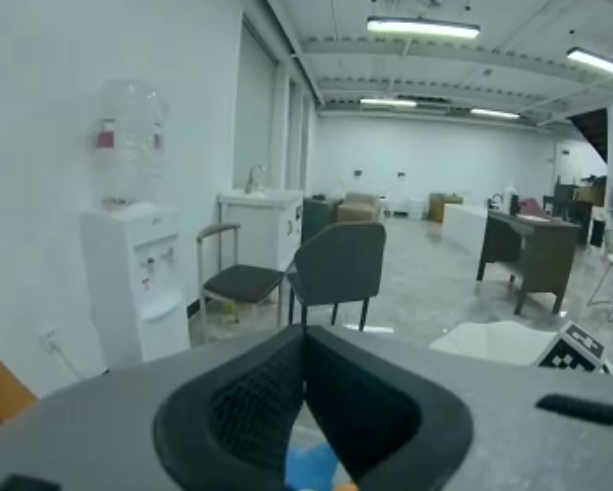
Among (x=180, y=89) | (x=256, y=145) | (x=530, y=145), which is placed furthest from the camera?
(x=530, y=145)

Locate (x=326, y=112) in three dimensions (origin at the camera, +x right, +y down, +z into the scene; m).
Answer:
(0.403, -2.559, 4.646)

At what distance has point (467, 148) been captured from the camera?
14.215ft

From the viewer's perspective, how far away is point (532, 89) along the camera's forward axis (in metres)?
3.413

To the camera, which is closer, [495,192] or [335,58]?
[335,58]

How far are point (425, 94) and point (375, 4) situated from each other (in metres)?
2.551

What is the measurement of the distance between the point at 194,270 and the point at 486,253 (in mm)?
2705

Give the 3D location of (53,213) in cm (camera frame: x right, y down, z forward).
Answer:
(-87.8, -7.6, 69.5)

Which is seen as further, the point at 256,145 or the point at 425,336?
the point at 256,145

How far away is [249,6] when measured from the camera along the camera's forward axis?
1740mm

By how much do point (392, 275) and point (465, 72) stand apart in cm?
361.7

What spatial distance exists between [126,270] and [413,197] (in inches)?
191.39

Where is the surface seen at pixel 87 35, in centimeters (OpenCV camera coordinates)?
(-83.4, -75.5, 61.2)

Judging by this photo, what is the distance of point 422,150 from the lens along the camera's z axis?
4515 millimetres

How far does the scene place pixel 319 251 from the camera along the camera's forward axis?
1088 millimetres

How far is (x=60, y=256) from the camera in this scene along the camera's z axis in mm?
746

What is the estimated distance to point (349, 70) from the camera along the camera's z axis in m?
3.911

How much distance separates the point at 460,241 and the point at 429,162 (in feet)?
5.508

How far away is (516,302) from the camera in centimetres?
206.5

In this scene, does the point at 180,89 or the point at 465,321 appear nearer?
the point at 180,89

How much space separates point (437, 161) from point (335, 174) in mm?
1995

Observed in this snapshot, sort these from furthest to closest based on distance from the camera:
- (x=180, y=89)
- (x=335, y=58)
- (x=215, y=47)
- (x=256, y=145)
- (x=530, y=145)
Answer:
(x=530, y=145) > (x=335, y=58) > (x=256, y=145) > (x=215, y=47) > (x=180, y=89)

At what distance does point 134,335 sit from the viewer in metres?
0.884
